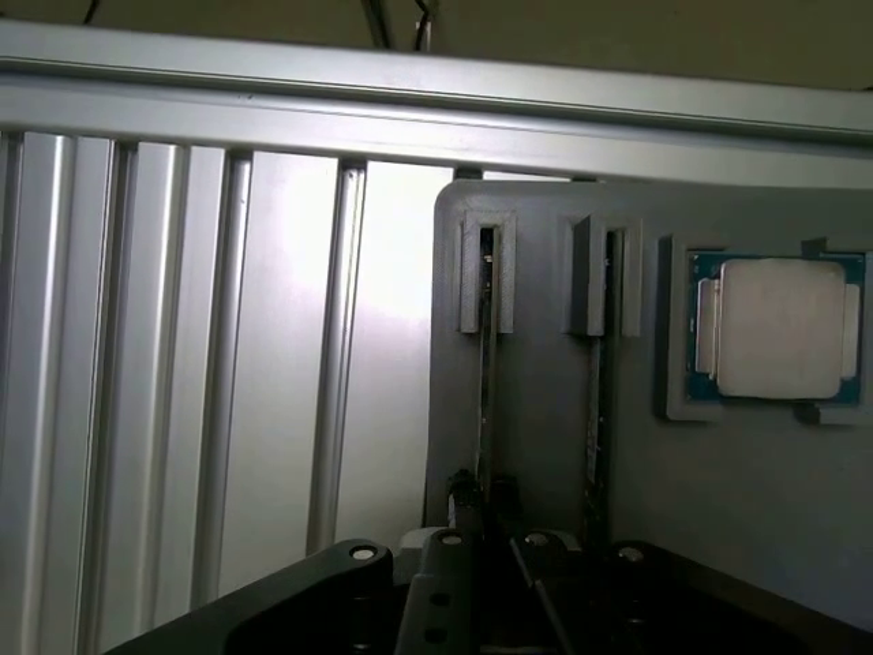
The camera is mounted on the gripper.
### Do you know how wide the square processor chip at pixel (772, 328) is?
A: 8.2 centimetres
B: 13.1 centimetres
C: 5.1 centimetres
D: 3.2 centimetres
C

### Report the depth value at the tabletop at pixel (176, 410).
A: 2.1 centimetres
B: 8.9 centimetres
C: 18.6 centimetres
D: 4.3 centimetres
C

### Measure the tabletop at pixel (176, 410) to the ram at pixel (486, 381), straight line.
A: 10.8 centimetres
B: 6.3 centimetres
A

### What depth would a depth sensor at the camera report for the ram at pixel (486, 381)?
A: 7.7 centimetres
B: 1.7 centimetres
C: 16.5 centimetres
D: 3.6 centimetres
C

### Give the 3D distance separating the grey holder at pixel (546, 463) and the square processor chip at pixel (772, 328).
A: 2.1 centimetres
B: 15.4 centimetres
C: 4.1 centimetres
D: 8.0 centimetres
D

